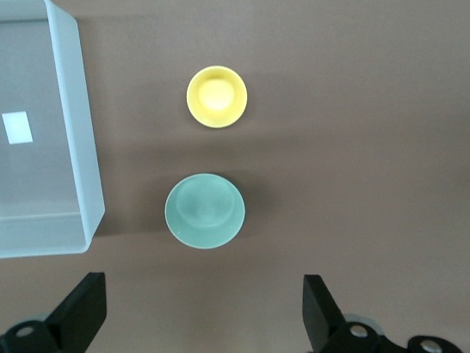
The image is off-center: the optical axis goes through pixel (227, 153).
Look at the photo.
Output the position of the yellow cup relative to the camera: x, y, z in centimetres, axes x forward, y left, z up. (49.0, 1.6, 8.8)
